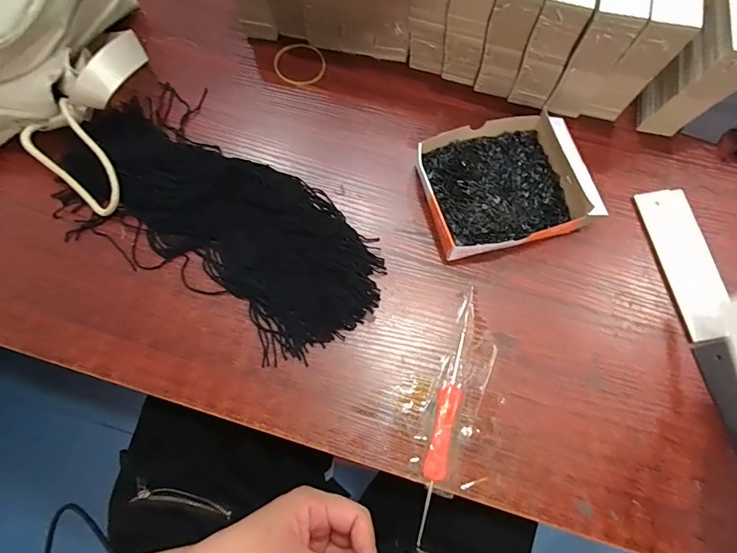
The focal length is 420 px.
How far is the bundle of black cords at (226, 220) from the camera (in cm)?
35.4
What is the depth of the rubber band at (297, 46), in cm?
40.8
